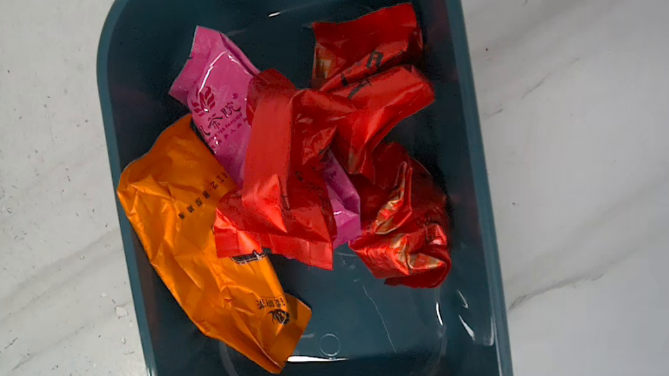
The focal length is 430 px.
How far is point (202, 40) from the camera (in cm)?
21.0
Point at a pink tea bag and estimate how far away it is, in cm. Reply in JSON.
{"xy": [217, 72], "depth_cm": 21.6}
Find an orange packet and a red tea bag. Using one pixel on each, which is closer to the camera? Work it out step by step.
Orange packet: at (230, 295), depth ≈ 22.4 cm
Red tea bag: at (402, 243), depth ≈ 19.8 cm
Comparison: 19.8 < 22.4
Closer: red tea bag
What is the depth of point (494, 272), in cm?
17.4
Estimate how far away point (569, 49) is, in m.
0.22
